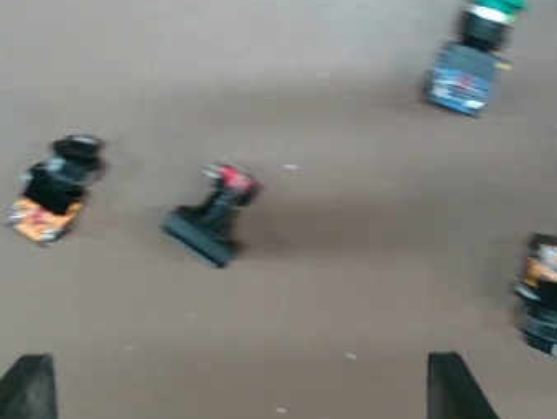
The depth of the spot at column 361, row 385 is 47.8 cm.
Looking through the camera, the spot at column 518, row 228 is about 43.7 cm away.
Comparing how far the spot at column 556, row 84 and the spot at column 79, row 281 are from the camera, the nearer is the spot at column 556, row 84.
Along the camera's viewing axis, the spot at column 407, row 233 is 44.4 cm out.
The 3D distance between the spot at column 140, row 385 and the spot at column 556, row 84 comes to 36.4 cm.
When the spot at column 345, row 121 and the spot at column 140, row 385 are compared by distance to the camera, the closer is the spot at column 345, row 121.
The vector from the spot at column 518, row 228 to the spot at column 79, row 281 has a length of 31.3 cm.
